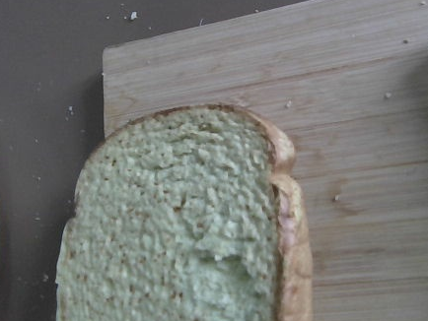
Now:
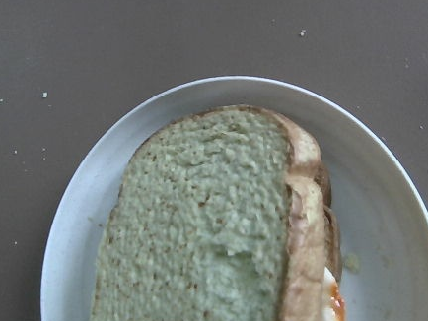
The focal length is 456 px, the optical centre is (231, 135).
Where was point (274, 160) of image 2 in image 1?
moved
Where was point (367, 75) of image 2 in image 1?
[13, 94]
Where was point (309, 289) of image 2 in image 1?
moved
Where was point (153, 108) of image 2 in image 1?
out of view
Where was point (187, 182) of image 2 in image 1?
moved
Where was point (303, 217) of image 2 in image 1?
moved
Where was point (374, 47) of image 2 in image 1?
[22, 71]
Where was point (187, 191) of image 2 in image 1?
moved
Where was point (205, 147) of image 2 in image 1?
moved
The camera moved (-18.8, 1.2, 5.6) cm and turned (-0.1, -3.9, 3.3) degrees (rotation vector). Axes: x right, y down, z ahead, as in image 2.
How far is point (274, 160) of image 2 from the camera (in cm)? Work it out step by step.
In image 1: it moved, so can't triangulate
Estimated depth: about 16.5 cm
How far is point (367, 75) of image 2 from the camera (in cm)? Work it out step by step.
In image 1: (13, 94)
Lens distortion: small
With the camera's turn undone = (13, 94) rotated by (0.1, 3.9, -3.3) degrees = (48, 106)
Disparity in x = 48 - 367 = -319 px
Pixels from centre = 48 - 231 = -183 px
Depth = (focal length * move right - pixels from centre * move ahead) / disparity = (456 * (-18.8) - (-183) * 5.6) / (-319) = (-8572.8 - (-1024.8)) / (-319) = -7548 / (-319) = 23.7 cm
